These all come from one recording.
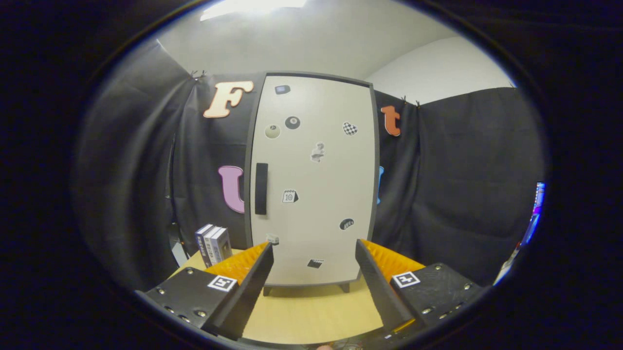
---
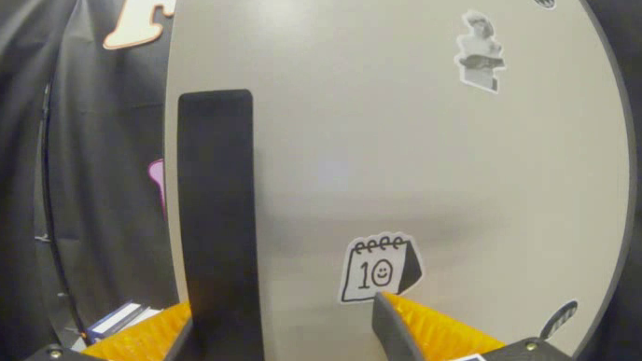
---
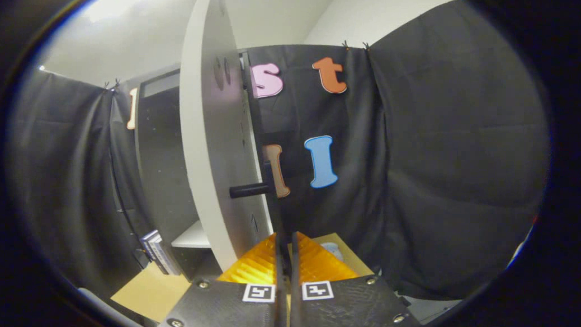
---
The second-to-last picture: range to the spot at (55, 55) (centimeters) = 52.9
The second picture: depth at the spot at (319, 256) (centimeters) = 14.1
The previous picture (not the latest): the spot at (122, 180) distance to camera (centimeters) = 58.6
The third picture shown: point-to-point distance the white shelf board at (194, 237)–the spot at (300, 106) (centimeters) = 83.5
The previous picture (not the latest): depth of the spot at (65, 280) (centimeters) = 55.4
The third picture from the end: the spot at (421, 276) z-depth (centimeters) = 6.4
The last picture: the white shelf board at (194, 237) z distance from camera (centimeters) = 51.4
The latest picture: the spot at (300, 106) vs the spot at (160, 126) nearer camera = spot at (160, 126)
